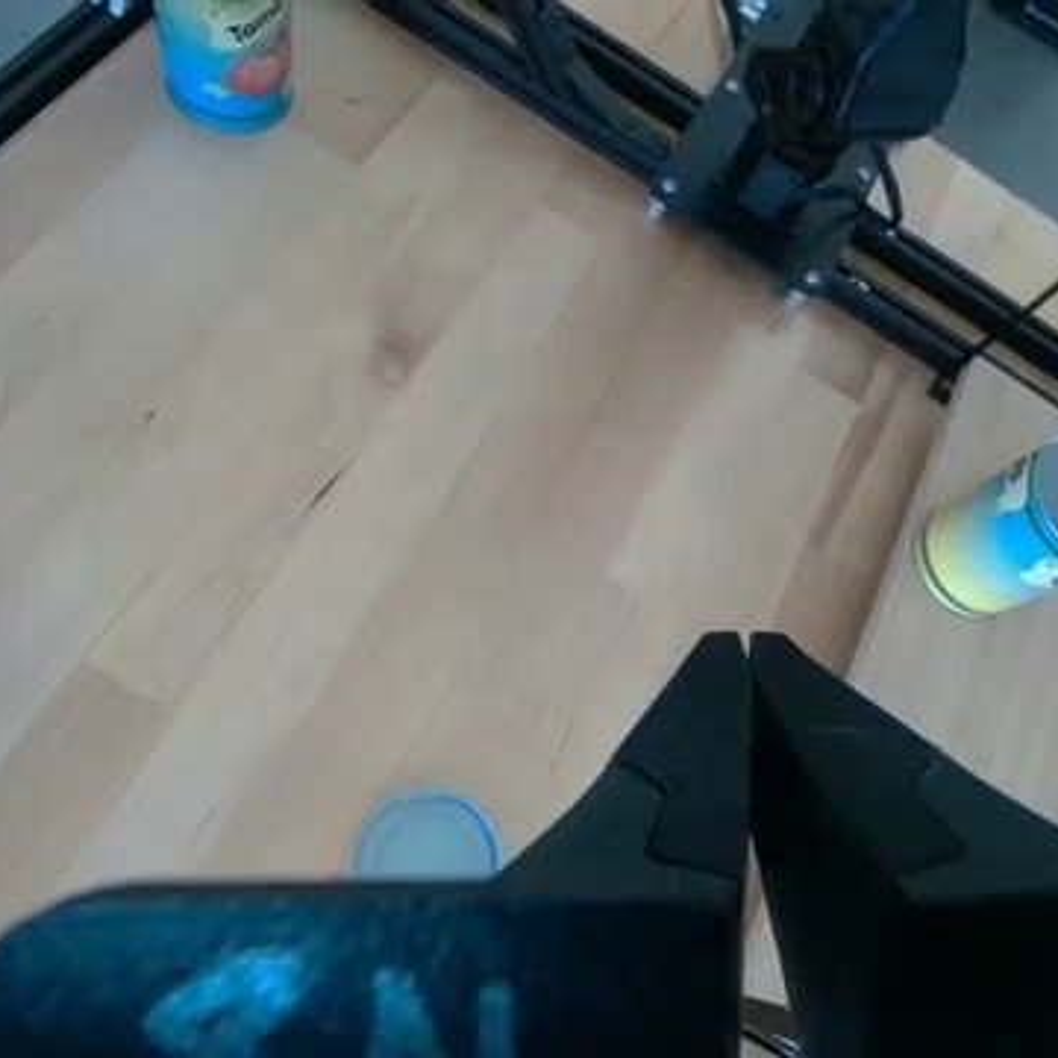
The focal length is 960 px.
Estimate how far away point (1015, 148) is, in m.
2.16
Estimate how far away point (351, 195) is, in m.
0.54
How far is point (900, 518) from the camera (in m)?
0.59
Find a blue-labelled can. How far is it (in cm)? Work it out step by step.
Location: (236, 89)
Endpoints: (166, 66), (289, 66)
Span in pixels = 289 − 166 = 123 px
Actual span ≈ 6.2 cm
Distance = focal length × actual span / span in pixels = 960 × 6.2 / 123 = 48.4 cm
